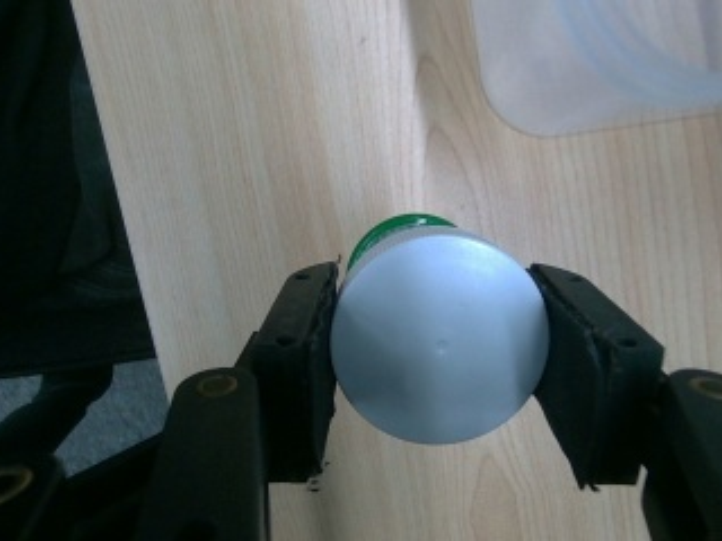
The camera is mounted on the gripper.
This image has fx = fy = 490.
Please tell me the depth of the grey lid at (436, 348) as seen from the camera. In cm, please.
8.2cm.

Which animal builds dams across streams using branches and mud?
Beavers build dams across streams using branches and mud.

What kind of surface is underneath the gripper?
It is a light tabletop with a wood grain pattern.

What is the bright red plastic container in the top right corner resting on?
The container in the top right corner is clear rather than red, and it is resting on the table.

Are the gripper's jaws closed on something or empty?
They are closed on a round object with a smooth silvery top.

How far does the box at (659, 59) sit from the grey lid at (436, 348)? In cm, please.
19.0cm.

